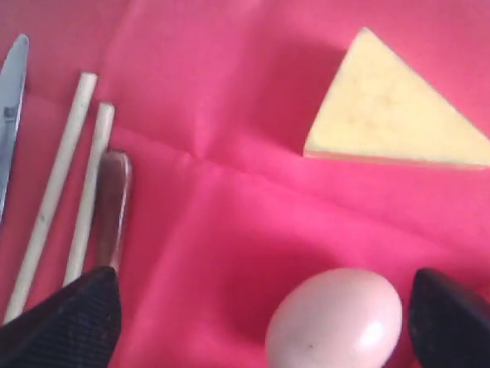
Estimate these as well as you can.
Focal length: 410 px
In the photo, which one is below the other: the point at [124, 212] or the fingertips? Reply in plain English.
In the photo, the fingertips are below the point at [124, 212].
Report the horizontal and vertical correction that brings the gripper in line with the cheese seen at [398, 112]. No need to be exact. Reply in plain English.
The alignment correction needed for the cheese seen at [398, 112] in the end effector's frame is 5 cm to the right and 5 cm up.
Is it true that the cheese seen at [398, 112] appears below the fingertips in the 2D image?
No.
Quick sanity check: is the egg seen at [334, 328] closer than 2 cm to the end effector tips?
no
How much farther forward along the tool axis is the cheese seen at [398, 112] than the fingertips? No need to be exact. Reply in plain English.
Along the gripper's pointing direction, the cheese seen at [398, 112] lies ahead of the fingertips by 4 cm.
